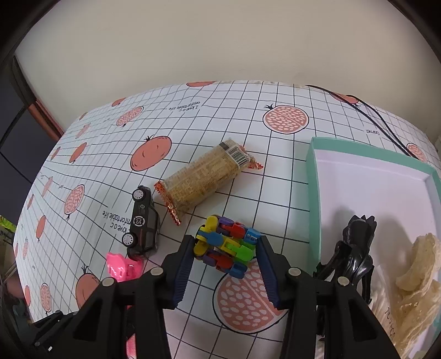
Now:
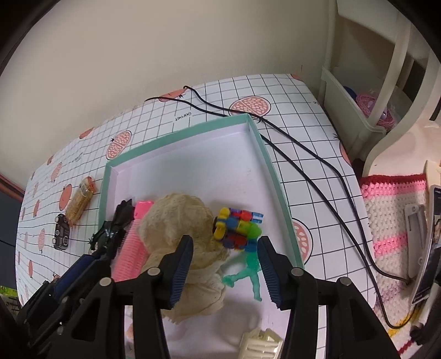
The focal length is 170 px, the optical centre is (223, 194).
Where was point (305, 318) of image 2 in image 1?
on the gripper
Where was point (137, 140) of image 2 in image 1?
[325, 129]
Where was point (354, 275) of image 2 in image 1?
out of view
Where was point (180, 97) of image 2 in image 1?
[357, 106]
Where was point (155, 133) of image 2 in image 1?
[349, 134]
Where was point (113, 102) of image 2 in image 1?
[252, 65]
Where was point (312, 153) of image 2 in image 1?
out of view
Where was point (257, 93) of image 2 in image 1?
[417, 144]
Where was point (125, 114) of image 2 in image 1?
[280, 86]
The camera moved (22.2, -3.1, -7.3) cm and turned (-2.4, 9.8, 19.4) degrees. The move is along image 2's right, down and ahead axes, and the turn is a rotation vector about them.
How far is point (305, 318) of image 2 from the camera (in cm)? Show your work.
In image 1: it moves with the camera, so can't triangulate
Depth by eye ≈ 4.7 cm
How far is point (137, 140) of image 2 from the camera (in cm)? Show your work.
In image 1: (325, 129)
Lens distortion: too large to triangulate
Depth by eye ≈ 27.0 cm
